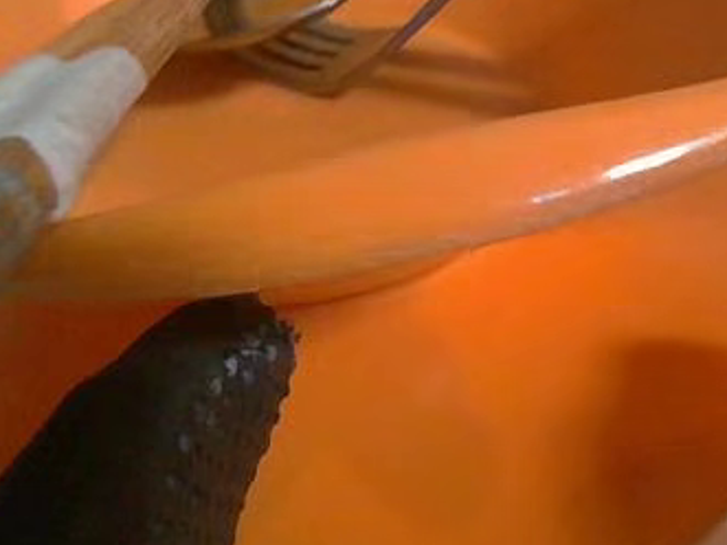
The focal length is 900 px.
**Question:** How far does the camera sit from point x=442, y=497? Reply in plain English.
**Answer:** From where the picture was taken, point x=442, y=497 is about 4.3 in away.

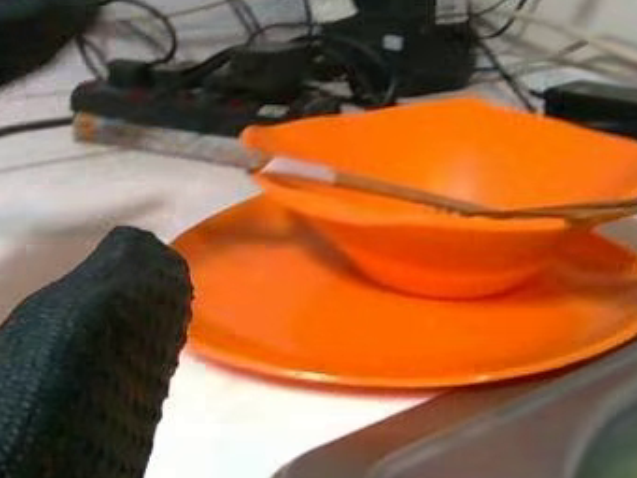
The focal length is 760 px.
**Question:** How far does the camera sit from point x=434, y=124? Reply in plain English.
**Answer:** From where the picture was taken, point x=434, y=124 is about 17.1 in away.

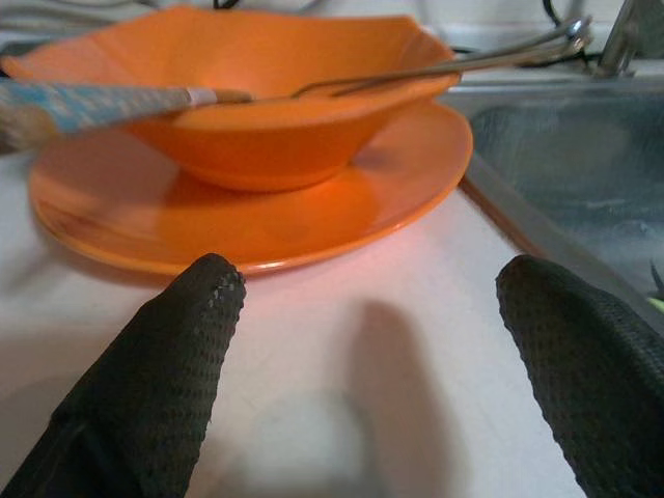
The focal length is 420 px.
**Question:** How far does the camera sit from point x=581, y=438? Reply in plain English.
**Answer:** From where the picture was taken, point x=581, y=438 is about 2.7 in away.

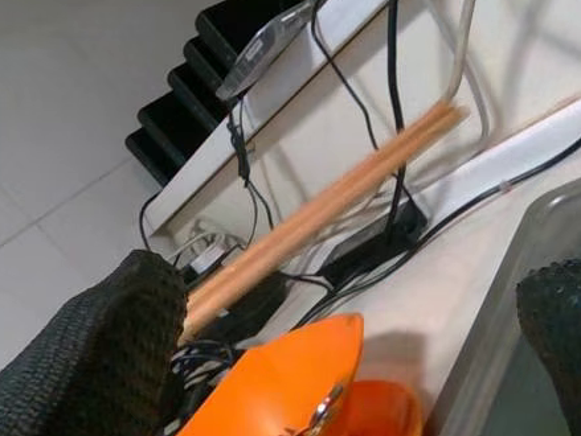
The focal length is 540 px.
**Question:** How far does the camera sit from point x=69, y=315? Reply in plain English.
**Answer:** From where the picture was taken, point x=69, y=315 is about 2.9 in away.

